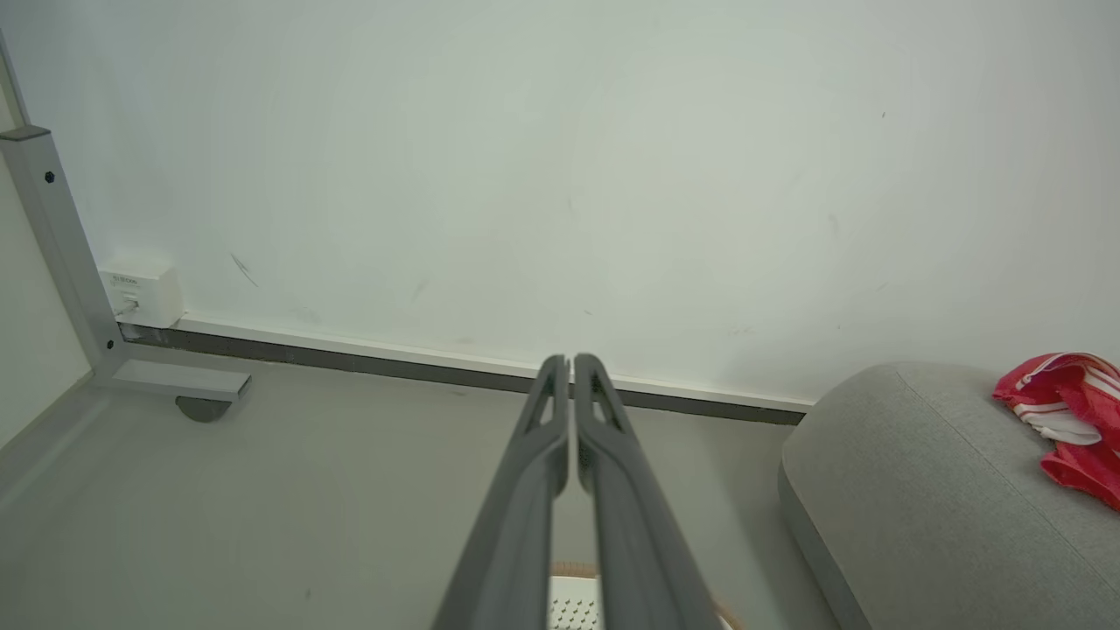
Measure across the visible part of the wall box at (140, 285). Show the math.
Real size ≈ 10.0 cm
Edge pixels: (140, 259), (140, 325)
Size in pixels = 325 - 259 = 66 px
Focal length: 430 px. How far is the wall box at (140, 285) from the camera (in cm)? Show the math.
Depth = focal length · real size / size in pixels = 430 · 10.0 / 66 = 65.2 cm
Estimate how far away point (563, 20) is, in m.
0.501
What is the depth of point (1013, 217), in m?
0.685
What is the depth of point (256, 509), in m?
0.533
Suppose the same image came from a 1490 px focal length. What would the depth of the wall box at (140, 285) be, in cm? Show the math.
Depth = focal length · real size / size in pixels = 1490 · 10.0 / 66 = 225.8 cm
